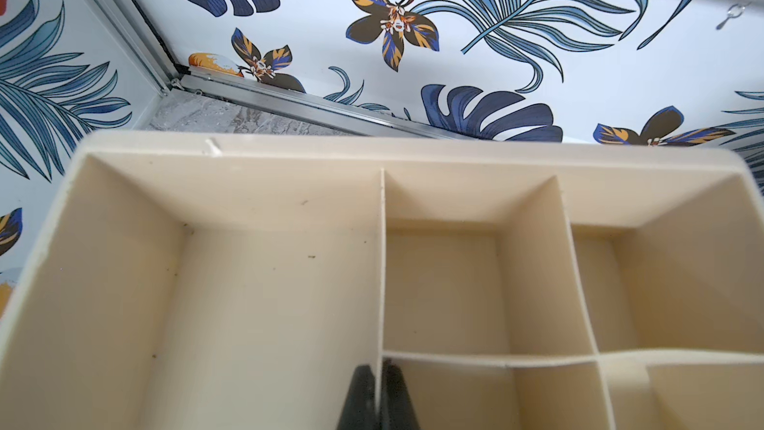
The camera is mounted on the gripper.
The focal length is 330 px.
### How deep is the organiser @ (217, 300) relative to the fingertips, in the gripper's pointing direction?
39mm along the approach axis.

### Must the end effector translate rightward to align with the organiser @ (217, 300)?
No

